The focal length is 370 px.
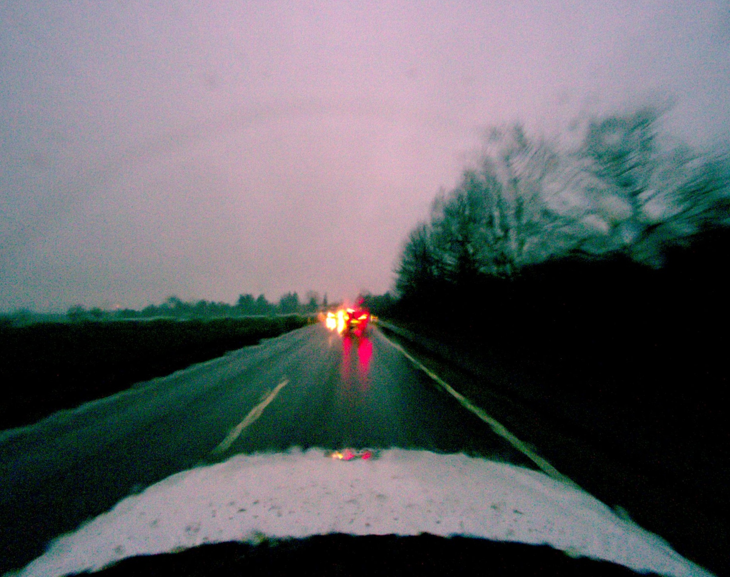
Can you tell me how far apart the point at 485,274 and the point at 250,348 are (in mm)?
13851

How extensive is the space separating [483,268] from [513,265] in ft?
7.17

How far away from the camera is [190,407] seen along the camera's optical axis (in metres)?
5.94

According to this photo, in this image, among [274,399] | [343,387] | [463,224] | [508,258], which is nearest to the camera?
[274,399]

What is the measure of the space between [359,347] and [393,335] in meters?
2.45

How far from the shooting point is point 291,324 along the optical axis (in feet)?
199

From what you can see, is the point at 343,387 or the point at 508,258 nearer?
the point at 343,387

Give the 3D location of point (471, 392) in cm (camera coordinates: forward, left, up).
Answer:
(725, -205, -202)

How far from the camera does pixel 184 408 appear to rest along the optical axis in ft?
19.4

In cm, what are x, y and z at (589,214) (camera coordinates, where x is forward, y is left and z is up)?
(1865, -1081, 346)

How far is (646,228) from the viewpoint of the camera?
39.4 ft

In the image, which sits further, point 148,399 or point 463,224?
point 463,224

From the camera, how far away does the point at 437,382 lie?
26.2 feet

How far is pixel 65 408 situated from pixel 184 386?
2.06 metres

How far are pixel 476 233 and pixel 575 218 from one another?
5559 mm

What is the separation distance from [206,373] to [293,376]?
122 inches

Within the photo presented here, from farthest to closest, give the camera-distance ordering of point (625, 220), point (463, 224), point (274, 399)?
point (463, 224) → point (625, 220) → point (274, 399)

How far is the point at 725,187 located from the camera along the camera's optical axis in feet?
40.7

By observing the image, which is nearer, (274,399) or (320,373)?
(274,399)

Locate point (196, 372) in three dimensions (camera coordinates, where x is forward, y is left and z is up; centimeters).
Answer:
(1004, 473, -232)

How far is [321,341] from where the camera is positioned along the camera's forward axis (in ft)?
56.7

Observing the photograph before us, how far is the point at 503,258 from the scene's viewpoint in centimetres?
2022

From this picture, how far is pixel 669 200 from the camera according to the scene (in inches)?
552
